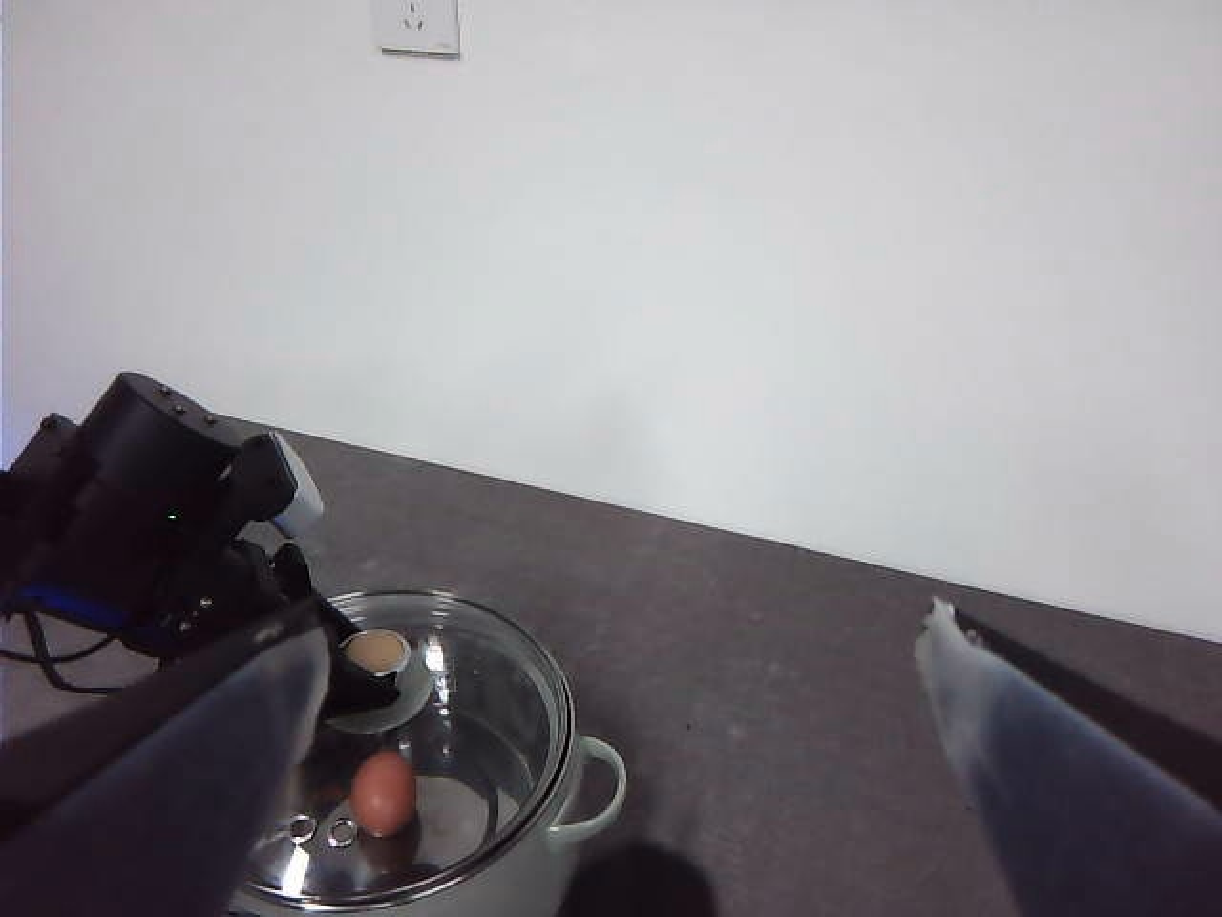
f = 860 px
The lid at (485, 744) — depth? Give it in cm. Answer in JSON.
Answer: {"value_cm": 61.5}
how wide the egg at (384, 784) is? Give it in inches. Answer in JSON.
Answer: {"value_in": 1.5}
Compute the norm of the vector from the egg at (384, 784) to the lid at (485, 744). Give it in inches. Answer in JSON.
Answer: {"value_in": 3.8}
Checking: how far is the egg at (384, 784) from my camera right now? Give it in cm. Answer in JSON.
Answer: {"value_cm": 53.0}
